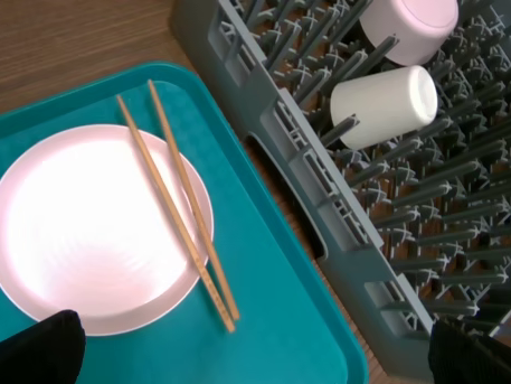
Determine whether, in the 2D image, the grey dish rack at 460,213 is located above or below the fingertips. above
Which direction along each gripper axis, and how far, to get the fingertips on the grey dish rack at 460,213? right by 9.5 in / down by 5.1 in / forward by 12.3 in
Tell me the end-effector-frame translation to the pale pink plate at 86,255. left by 5.9 in / down by 4.4 in / forward by 7.7 in
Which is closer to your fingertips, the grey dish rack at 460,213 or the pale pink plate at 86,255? the pale pink plate
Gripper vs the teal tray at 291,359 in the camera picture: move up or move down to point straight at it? down
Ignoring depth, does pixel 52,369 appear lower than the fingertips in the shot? yes
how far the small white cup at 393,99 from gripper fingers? 11.8 in
